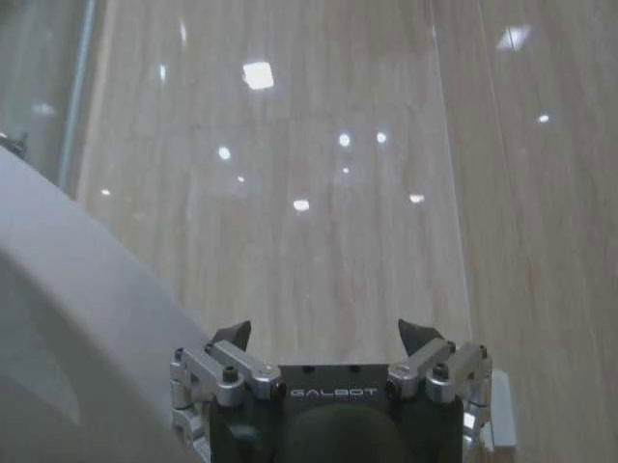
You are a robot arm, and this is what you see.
Which is closest to the camera between the surface at (318, 63) and the surface at (357, 213)?
[A] the surface at (318, 63)
[B] the surface at (357, 213)

[B]

camera to the surface at (351, 246) distance pls
[A] 135.5cm
[B] 20.2cm
[C] 71.9cm
[D] 38.2cm

[C]

How much is the distance from the surface at (382, 71) to the surface at (438, 308)?
[A] 22.6cm
[B] 46.8cm

[B]

How far back from the lens is the surface at (438, 308)?
[A] 39.6cm
[B] 189.5cm
[C] 66.7cm
[D] 112.4cm

[C]

Estimate how far from the lens the surface at (335, 219) is.
[A] 73.8cm
[B] 298.3cm
[C] 599.9cm
[D] 148.4cm

[A]

What's the straight distance from the surface at (390, 133) over to the surface at (335, 219)?
[A] 3.2cm
[B] 6.0cm
[C] 21.2cm
[D] 11.2cm

[C]

